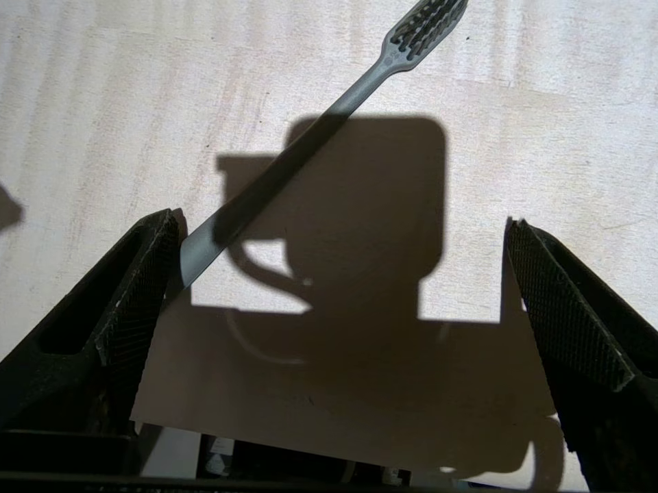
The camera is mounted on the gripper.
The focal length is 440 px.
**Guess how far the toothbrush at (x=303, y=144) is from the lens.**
About 12.7 centimeters

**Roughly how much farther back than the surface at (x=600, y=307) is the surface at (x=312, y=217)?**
About 4.1 centimeters

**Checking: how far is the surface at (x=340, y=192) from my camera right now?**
About 12.9 centimeters

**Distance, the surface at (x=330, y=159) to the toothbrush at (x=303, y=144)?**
About 0.9 centimeters

